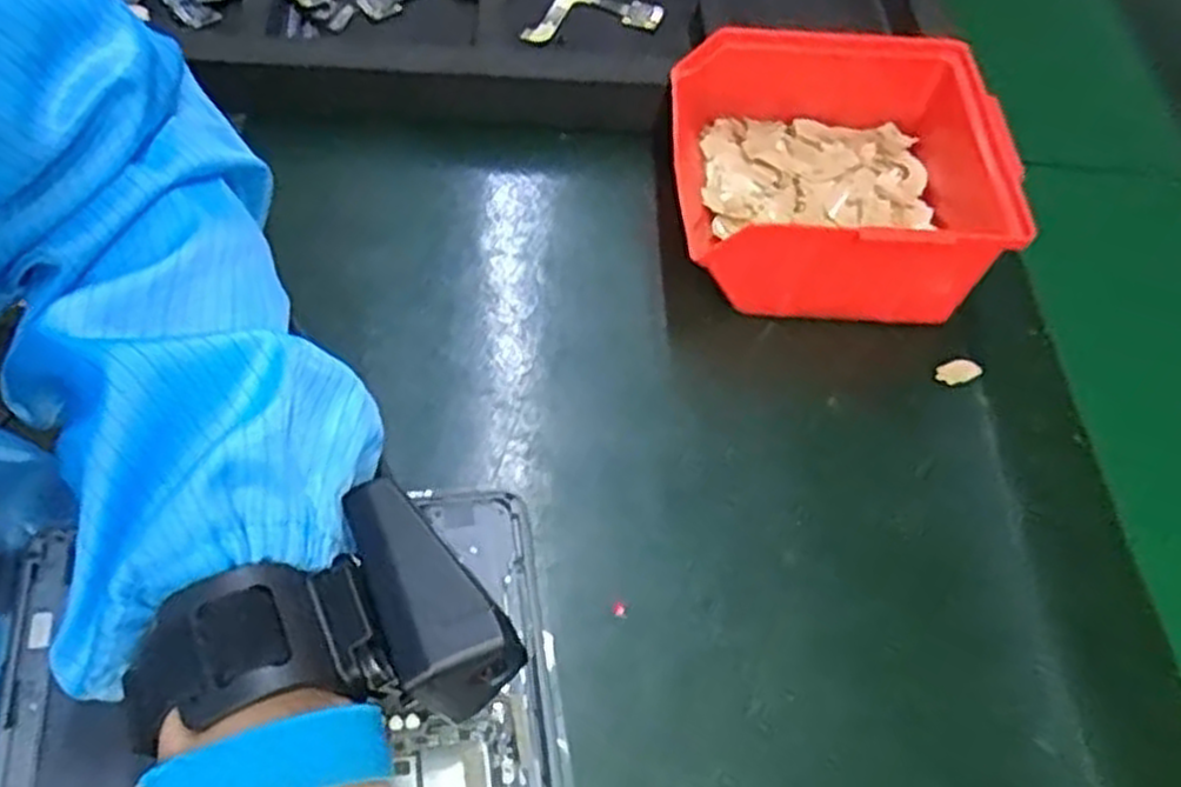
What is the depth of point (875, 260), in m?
0.373
